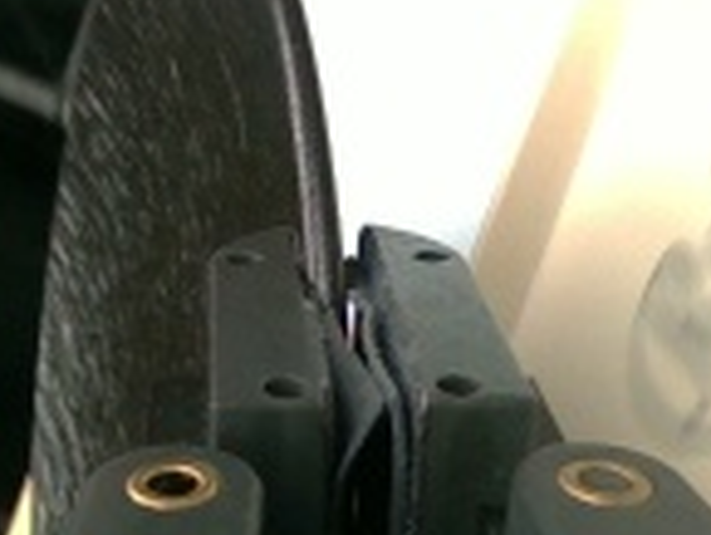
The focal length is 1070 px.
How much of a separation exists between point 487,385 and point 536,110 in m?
0.17

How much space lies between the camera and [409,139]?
292 mm

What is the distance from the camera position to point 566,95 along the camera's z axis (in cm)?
24.1

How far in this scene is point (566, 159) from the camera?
0.23 m

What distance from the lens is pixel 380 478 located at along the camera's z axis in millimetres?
97

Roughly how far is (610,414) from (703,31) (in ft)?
0.25

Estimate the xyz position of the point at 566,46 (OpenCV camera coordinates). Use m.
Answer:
(0.046, -0.048, 0.247)

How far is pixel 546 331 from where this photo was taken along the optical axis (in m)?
0.22

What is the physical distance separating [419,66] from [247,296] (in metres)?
0.20

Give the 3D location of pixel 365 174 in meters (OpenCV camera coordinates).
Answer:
(0.002, -0.026, 0.306)

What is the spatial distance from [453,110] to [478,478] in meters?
0.20

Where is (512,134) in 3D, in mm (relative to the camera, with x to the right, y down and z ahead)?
(35, -30, 252)

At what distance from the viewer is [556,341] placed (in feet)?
0.71

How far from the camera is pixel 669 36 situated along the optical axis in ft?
0.73

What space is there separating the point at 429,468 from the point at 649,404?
0.12m

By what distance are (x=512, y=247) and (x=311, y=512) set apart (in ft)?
0.51

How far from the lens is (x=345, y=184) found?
0.31m

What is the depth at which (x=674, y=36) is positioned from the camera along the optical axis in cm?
22.0
